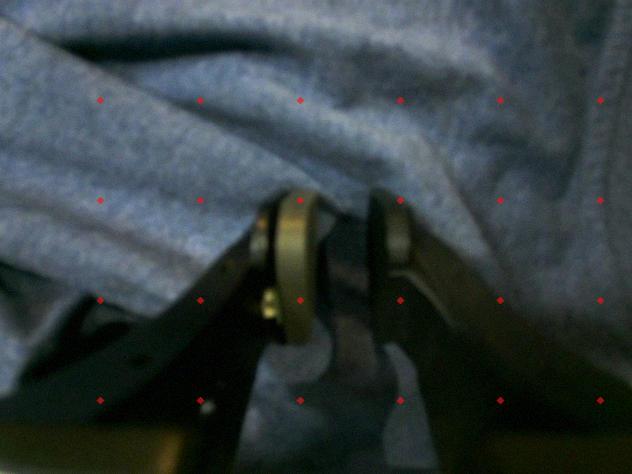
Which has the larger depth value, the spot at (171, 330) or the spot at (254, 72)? spot at (254, 72)
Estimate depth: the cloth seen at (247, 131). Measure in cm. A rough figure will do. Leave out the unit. 11
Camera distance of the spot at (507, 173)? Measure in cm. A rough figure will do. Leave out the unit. 11
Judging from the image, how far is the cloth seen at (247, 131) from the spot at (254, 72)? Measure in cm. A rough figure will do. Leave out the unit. 2
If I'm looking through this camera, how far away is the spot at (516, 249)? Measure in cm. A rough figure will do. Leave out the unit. 11
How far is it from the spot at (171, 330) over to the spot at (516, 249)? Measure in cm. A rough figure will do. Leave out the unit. 10
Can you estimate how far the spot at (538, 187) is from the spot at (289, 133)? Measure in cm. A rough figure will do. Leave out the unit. 8
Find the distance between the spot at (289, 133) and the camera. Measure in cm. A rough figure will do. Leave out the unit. 11
